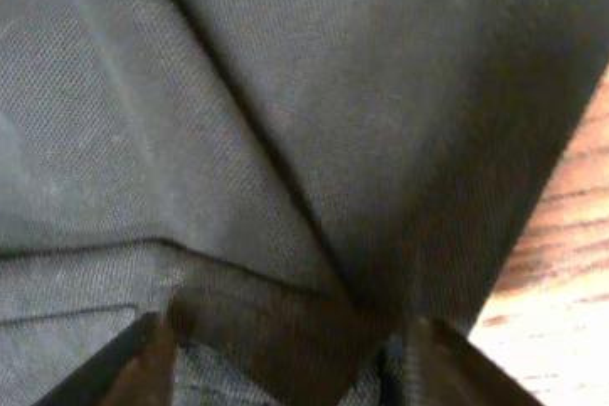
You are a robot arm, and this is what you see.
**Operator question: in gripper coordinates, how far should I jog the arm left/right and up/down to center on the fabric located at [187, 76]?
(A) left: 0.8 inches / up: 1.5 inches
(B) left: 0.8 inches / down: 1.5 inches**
A

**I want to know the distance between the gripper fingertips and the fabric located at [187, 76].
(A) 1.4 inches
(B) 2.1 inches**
B

